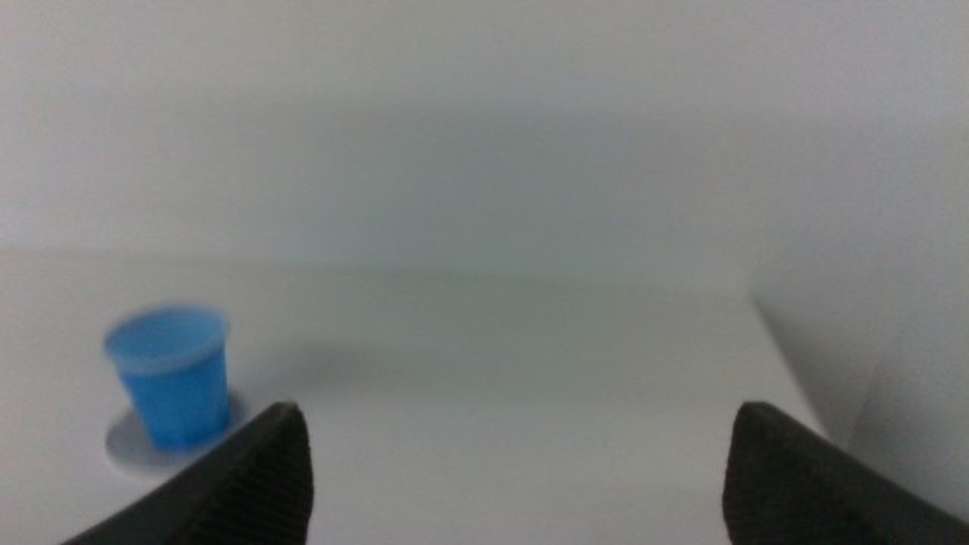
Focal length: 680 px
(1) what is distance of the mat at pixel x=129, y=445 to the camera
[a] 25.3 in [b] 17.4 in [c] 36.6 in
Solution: [b] 17.4 in
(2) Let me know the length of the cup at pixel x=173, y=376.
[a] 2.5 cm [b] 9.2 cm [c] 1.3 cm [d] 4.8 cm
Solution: [b] 9.2 cm
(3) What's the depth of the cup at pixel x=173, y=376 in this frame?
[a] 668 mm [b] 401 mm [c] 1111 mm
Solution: [b] 401 mm
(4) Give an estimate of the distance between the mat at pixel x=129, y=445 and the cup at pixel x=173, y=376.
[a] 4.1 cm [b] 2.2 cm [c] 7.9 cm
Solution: [c] 7.9 cm
